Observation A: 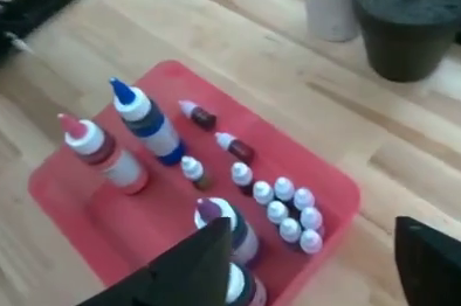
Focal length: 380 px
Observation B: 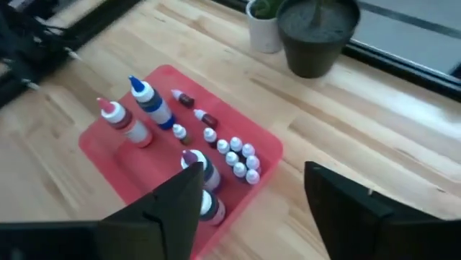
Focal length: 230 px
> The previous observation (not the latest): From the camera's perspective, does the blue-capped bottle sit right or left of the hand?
Left
